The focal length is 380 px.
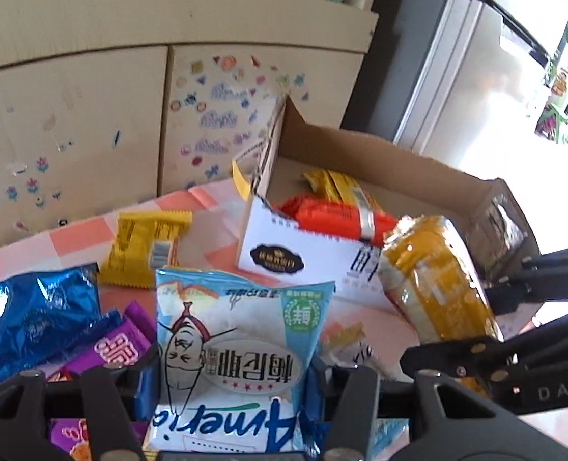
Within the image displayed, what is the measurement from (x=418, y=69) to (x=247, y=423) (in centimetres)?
50.7

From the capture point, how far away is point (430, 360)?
0.547 feet

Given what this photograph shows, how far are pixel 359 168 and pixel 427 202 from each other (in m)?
0.099

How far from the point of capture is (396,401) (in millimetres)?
89

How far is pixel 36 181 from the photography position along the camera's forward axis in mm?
270

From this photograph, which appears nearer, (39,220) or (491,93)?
(39,220)

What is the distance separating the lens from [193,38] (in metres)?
0.288

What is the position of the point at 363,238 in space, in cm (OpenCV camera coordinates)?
(5.7, 0.5, 26.8)

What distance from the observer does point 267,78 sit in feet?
1.221

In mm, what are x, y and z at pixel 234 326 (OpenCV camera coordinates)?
(-15, 30, 116)

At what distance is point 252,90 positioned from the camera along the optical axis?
370 millimetres

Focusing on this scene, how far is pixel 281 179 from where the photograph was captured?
1.352 feet

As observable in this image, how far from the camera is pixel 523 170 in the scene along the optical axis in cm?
192.5

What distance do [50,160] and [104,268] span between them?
0.348ft

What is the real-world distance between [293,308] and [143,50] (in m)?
0.253

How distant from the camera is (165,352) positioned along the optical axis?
0.117 meters

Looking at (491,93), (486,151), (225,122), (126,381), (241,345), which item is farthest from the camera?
(486,151)

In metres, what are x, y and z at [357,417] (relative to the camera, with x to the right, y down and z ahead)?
(0.016, 0.038, 0.071)

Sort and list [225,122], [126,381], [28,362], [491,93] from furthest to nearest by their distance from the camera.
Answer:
[491,93]
[225,122]
[28,362]
[126,381]

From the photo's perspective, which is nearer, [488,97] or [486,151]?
[488,97]

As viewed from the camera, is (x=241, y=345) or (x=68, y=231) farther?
(x=68, y=231)

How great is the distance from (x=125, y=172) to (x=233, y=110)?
0.124 metres

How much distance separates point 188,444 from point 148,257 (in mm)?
191
